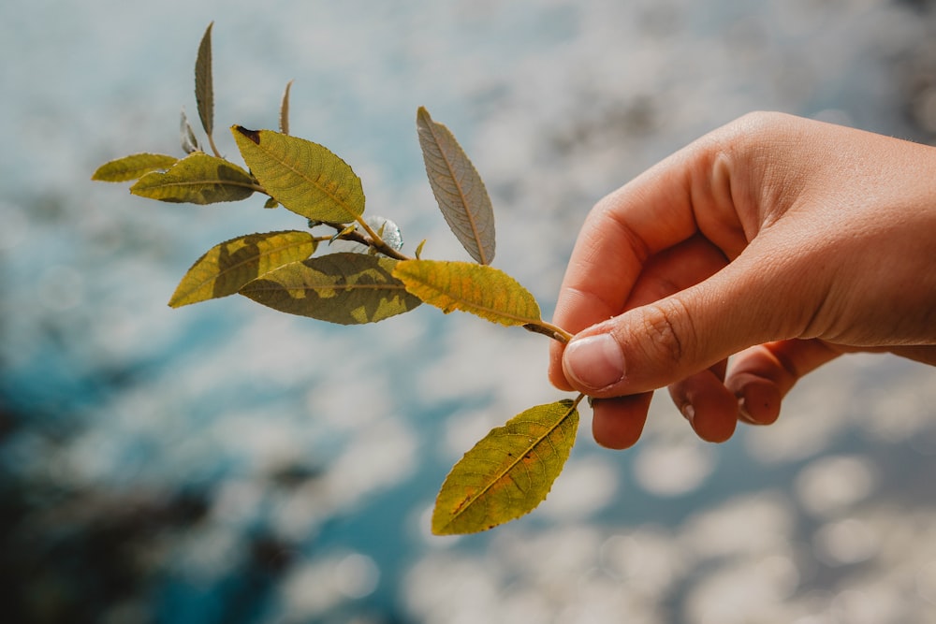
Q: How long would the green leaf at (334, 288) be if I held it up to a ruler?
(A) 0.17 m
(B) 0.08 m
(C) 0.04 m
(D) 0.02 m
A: (C)
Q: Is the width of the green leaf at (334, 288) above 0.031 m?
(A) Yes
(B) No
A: (B)
